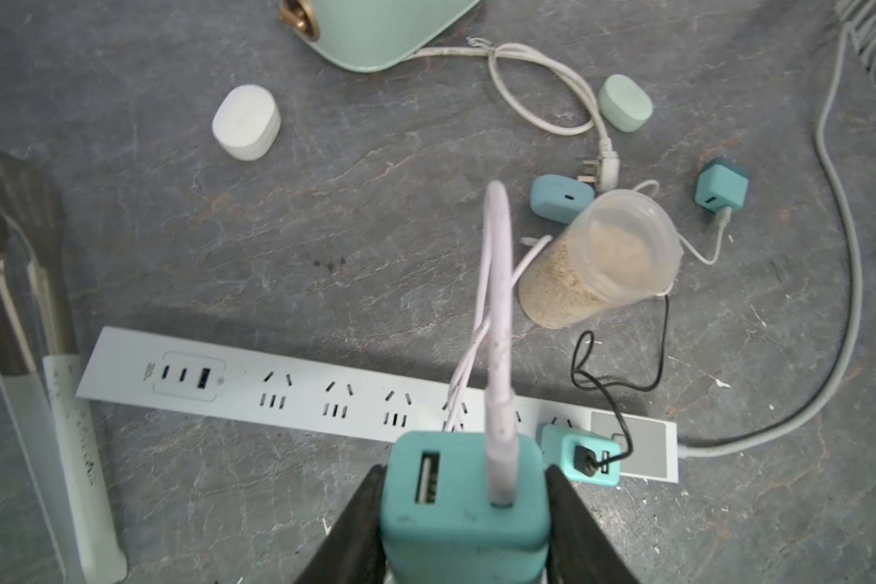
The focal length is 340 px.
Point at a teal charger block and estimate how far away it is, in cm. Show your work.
Position in the image: (453, 538)
Endpoints: (381, 507), (548, 507)
Span in pixels = 548 - 381 = 167 px
True span ≈ 3.6 cm
Depth = focal length · true span / span in pixels = 340 · 3.6 / 167 = 7.3 cm
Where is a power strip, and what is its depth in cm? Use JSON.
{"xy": [148, 370], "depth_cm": 22.4}
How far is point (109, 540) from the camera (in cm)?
21.4
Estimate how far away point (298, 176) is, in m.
0.308
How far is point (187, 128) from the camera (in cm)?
30.2
